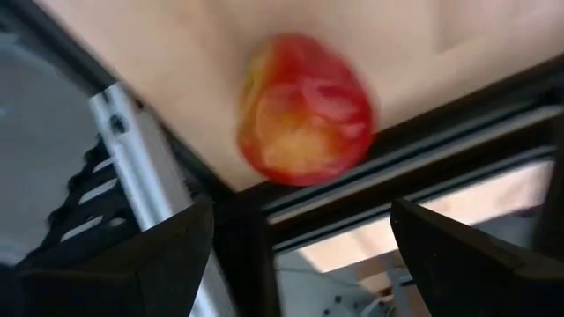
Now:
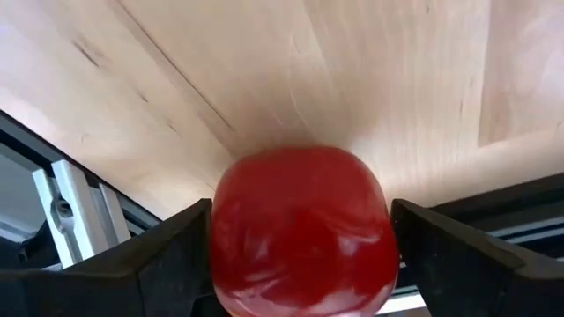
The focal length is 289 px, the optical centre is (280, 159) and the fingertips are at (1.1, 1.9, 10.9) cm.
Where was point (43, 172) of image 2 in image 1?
[100, 95]
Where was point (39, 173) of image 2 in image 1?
[96, 97]
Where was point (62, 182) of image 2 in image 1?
[117, 102]
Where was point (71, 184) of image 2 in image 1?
[125, 103]
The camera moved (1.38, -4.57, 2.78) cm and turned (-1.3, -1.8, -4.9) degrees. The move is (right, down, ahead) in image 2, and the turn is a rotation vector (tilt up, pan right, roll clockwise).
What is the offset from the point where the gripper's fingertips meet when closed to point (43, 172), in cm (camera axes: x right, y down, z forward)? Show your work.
In image 1: (100, 95)
Lens distortion: small
Corrected for the turn = (100, 95) rotated by (1.3, 1.8, 4.9) degrees = (118, 75)
Parallax in y = 75 - 172 = -97 px
Pixels from centre = 75 - 159 = -84 px
Depth = (focal length * move down - pixels from centre * move ahead) / parallax = (289 * (-4.57) - (-84) * 2.78) / (-97) = (-1320.73 - (-233.52)) / (-97) = -1087.21 / (-97) = 11.2 cm
Right of the camera = (x - centre x) * depth / focal length = (43 - 280) * 11.2 / 289 = -9.2 cm
Down from the camera = (y - centre y) * depth / focal length = (172 - 159) * 11.2 / 289 = 0.5 cm
Offset = (right, down, depth) - fingertips = (-9.2, 0.5, 11.2) - (1.1, 1.9, 10.9) = (-10.3, -1.4, 0.3) cm
Would closing now pinch that exact spot? no
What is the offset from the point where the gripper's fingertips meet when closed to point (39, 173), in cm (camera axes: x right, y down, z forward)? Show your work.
In image 1: (96, 97)
Lens distortion: small
Corrected for the turn = (96, 97) rotated by (1.3, 1.8, 4.9) degrees = (114, 76)
Parallax in y = 76 - 173 = -97 px
Pixels from centre = 76 - 159 = -83 px
Depth = (focal length * move down - pixels from centre * move ahead) / parallax = (289 * (-4.57) - (-83) * 2.78) / (-97) = (-1320.73 - (-230.74)) / (-97) = -1089.99 / (-97) = 11.2 cm
Right of the camera ≈ -9.5 cm
Down from the camera ≈ 0.6 cm
Offset = (right, down, depth) - fingertips = (-9.5, 0.6, 11.2) - (1.1, 1.9, 10.9) = (-10.6, -1.3, 0.3) cm
Would closing now pinch that exact spot? no
